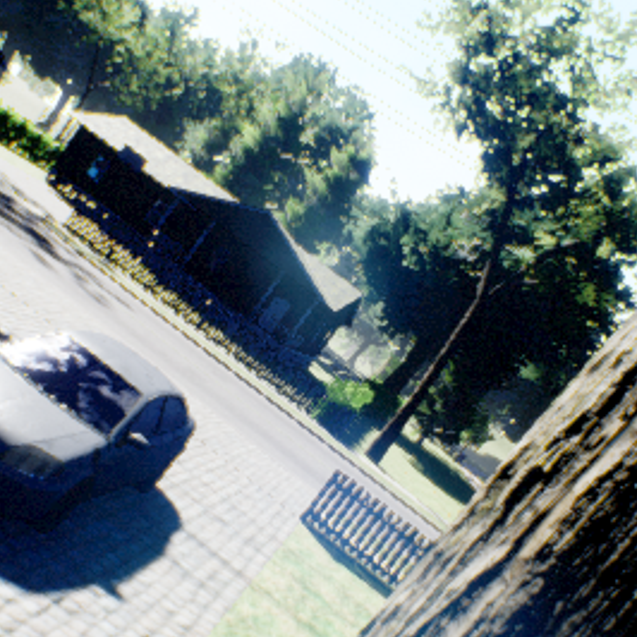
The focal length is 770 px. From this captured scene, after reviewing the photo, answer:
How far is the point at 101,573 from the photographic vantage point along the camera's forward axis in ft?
25.6

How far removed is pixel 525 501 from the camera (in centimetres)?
143

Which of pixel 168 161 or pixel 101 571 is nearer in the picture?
pixel 101 571

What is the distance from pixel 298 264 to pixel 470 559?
4224 centimetres

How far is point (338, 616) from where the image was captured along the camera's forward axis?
11.5m

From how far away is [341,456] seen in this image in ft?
90.5

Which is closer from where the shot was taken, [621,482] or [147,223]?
[621,482]

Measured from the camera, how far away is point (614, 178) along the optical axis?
32943 mm

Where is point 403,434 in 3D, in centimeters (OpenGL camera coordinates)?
(736, -1020, -6524)

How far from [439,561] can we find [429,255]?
50541 millimetres

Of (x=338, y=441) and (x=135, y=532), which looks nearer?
(x=135, y=532)

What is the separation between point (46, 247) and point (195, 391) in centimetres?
894

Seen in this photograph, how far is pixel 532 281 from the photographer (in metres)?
32.9

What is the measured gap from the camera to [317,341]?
53.0 m

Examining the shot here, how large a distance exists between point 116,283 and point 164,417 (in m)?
20.4

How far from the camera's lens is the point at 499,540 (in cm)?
141

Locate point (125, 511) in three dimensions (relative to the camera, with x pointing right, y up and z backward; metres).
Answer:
(-2.48, -2.52, -9.74)

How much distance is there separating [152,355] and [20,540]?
43.9 feet

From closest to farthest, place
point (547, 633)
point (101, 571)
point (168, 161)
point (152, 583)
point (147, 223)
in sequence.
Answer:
point (547, 633)
point (101, 571)
point (152, 583)
point (147, 223)
point (168, 161)

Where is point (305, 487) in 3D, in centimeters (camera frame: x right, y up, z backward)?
(-30, -416, -1835)

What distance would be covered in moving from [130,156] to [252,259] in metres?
9.90

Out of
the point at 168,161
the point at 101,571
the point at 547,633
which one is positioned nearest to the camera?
the point at 547,633

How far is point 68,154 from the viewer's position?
51.1 metres
